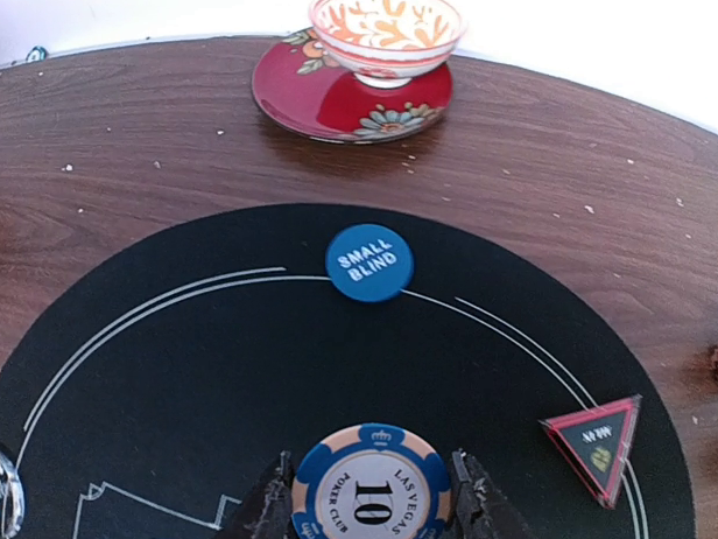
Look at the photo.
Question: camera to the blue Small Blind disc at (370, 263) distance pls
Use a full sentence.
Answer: The depth of the blue Small Blind disc at (370, 263) is 22.3 cm.

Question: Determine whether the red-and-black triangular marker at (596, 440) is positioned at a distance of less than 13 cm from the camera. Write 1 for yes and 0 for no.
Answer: 0

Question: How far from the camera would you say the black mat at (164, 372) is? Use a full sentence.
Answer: The black mat at (164, 372) appears at a camera distance of 19.6 cm.

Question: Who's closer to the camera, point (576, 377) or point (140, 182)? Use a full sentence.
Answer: Point (576, 377) and point (140, 182) differ in depth, and the closer of them is point (576, 377).

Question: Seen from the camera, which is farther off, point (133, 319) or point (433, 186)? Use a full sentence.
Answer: Comparing point (133, 319) with point (433, 186), the object at greater depth is point (433, 186).

